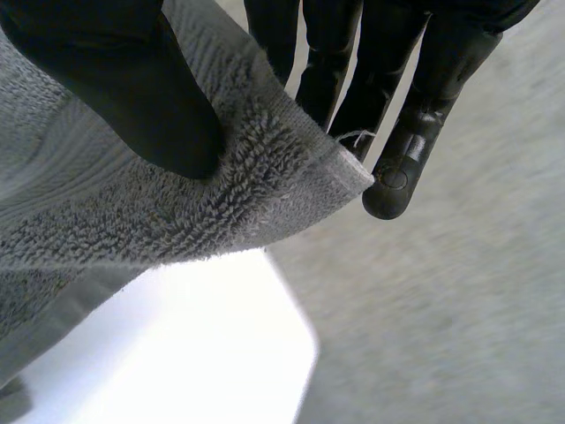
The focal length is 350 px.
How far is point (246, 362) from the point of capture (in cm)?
54.3

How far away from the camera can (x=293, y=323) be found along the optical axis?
0.73 m

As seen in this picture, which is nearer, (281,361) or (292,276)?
(281,361)

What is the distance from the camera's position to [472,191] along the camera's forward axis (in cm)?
63.9

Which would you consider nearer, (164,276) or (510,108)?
(164,276)

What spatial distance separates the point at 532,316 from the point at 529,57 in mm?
466

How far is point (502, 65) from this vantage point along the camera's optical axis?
0.59 meters

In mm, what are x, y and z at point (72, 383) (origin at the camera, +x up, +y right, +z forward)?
(-163, -192, 321)

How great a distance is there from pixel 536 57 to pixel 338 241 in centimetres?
46.9

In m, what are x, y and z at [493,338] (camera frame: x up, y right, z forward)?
(-0.256, 0.424, 0.680)

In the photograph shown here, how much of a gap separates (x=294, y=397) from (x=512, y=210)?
51.4 centimetres

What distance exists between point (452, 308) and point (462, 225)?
0.565 ft

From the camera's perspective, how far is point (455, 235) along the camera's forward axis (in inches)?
26.13

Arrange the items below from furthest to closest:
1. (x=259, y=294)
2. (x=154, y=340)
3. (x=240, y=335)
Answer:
(x=259, y=294) → (x=240, y=335) → (x=154, y=340)

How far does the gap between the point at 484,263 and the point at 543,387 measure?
272 mm

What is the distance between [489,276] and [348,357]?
34.5cm

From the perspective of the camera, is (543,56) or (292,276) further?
(292,276)

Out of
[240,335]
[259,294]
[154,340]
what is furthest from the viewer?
[259,294]

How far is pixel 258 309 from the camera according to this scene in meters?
0.64

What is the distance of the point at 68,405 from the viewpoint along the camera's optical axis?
30.9 centimetres

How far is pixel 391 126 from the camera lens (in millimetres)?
660

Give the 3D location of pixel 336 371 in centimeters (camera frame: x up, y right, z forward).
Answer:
(-37.6, 13.3, 80.2)

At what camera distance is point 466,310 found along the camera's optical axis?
26.99 inches
